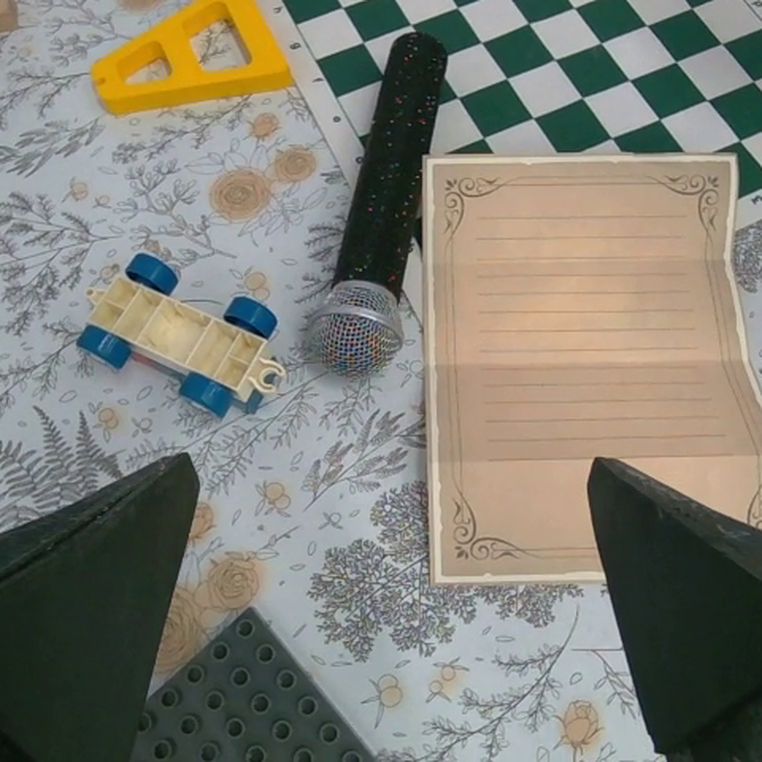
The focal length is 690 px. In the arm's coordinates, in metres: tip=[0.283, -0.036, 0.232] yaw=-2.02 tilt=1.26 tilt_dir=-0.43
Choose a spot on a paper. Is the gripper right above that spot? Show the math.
Paper: pixel (586, 350)
Spot straight below the gripper: (408, 584)
Gap right in the picture ≈ 0.103 m
Gap up in the picture ≈ 0.130 m
Picture right, in the arm's axes = (cos(yaw), sin(yaw)) = (cos(-2.02), sin(-2.02)) = (-0.434, -0.901)
Picture up, in the arm's axes = (-sin(yaw), cos(yaw)) = (0.901, -0.434)
Move = gap right × picture right + gap up × picture up = 0.103 × (-0.434, -0.901) + 0.130 × (0.901, -0.434) = (0.072, -0.149) m
Target = tip + move = (0.283, -0.036) + (0.072, -0.149) = (0.355, -0.185) m
Distance to move = √(0.072² + (-0.149)²) = 0.165 m
Lined up (within 0.02 m)? 0.165 ≥ 0.02, so no
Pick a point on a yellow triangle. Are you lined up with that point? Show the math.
Yellow triangle: pixel (192, 86)
Spot straight below the gripper: (408, 584)
Gap right in the picture ≈ -0.144 m
Gap up in the picture ≈ 0.320 m
Picture right, in the arm's axes = (cos(yaw), sin(yaw)) = (cos(-2.02), sin(-2.02)) = (-0.434, -0.901)
Picture up, in the arm's axes = (-sin(yaw), cos(yaw)) = (0.901, -0.434)
Move = gap right × picture right + gap up × picture up = -0.144 × (-0.434, -0.901) + 0.320 × (0.901, -0.434) = (0.351, -0.009) m
Target = tip + move = (0.283, -0.036) + (0.351, -0.009) = (0.634, -0.045) m
Distance to move = √(0.351² + (-0.009)²) = 0.351 m
Lined up (within 0.02 m)? 0.351 ≥ 0.02, so no
